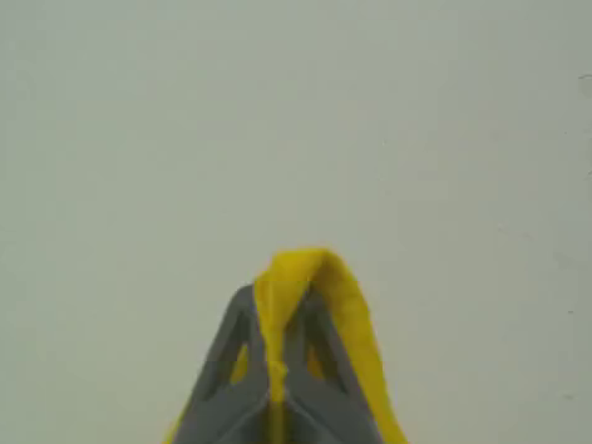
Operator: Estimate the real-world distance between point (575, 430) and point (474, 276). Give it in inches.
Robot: 3.7 inches
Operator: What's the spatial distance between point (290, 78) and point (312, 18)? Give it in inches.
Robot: 1.4 inches
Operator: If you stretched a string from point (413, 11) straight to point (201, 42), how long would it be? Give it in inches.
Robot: 4.6 inches
